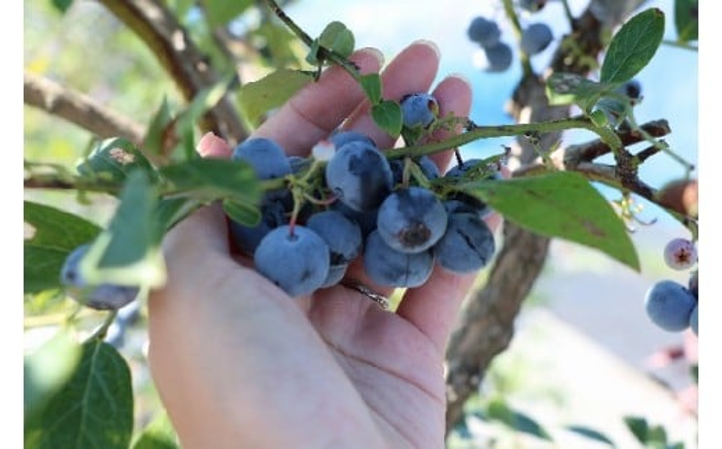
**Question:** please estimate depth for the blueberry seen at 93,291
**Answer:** Roughly 312 millimetres.

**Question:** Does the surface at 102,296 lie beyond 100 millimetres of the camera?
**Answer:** Yes.

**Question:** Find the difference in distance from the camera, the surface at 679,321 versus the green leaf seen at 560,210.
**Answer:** Roughly 121 millimetres.

